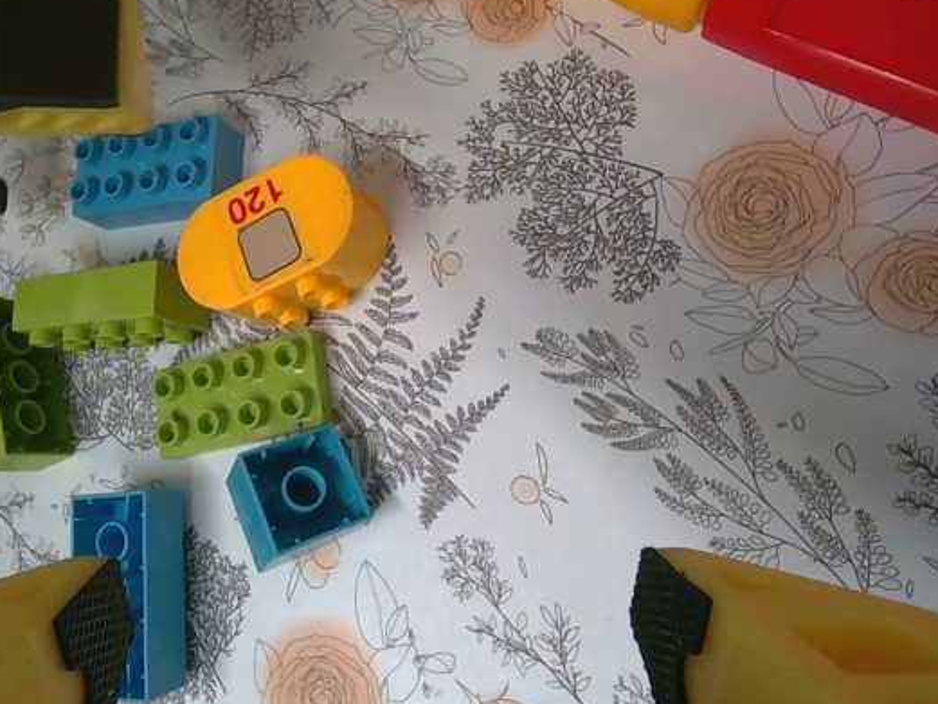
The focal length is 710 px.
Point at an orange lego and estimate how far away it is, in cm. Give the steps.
Pixel: (285, 245)
Edge pixels: (190, 293), (377, 203)
Apparent size = √((377 − 190)² + (293 − 203)²) = 208 px
Real size ≈ 6.5 cm
Depth = focal length × real size ÷ apparent size = 710 × 6.5 ÷ 208 = 22.2 cm
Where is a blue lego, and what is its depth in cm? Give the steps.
Pixel: (128, 526)
Edge pixels: (128, 492), (130, 701)
Apparent size = √((130 − 128)² + (701 − 492)²) = 209 px
Real size ≈ 6.3 cm
Depth = focal length × real size ÷ apparent size = 710 × 6.3 ÷ 209 = 21.4 cm
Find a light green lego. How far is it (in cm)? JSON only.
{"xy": [9, 382], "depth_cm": 25.6}
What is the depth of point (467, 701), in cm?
19.9
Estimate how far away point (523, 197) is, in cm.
22.1
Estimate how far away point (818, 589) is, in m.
0.076
